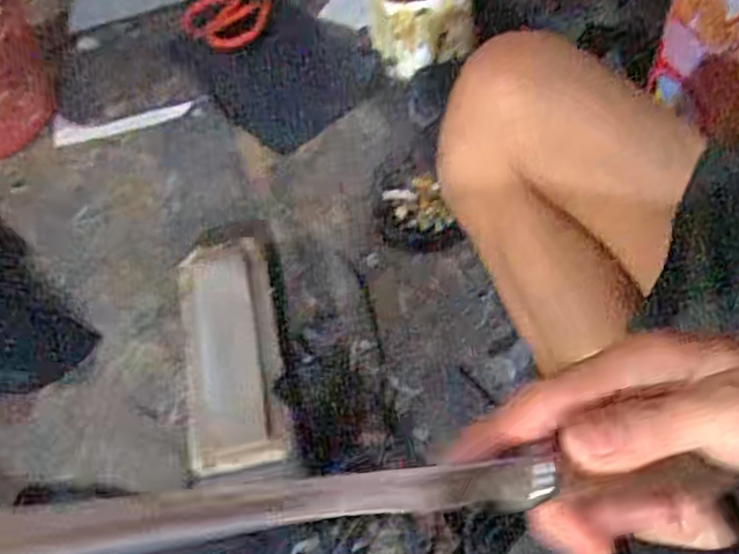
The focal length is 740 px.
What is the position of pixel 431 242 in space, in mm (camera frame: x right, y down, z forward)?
(65, -35, 764)

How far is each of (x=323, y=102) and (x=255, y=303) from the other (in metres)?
0.320

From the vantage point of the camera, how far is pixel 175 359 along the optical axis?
0.722m

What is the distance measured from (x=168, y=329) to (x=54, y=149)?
1.057 ft

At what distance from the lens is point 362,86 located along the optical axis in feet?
2.881

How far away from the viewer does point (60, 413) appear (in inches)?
28.03

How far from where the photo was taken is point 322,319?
72.8 centimetres

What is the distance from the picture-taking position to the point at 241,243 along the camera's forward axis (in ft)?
2.477

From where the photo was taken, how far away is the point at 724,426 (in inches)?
9.66

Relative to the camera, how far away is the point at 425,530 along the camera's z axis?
0.611 meters

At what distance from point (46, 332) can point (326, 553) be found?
0.357 m

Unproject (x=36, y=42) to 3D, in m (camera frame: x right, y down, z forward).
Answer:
(-0.377, -0.265, 0.864)

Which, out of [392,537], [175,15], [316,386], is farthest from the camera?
[175,15]

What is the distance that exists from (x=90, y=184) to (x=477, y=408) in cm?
52.0

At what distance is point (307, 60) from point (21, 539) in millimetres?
637

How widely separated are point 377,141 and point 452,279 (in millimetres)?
228

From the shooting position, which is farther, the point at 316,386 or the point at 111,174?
the point at 111,174

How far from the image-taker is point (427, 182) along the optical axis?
805mm

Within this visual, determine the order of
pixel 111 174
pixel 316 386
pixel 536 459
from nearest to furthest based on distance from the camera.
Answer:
pixel 536 459
pixel 316 386
pixel 111 174

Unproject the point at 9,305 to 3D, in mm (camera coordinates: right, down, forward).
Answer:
(-359, 30, 751)

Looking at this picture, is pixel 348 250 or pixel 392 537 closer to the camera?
pixel 392 537

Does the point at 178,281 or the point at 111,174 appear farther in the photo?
the point at 111,174

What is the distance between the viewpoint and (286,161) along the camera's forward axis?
868 mm
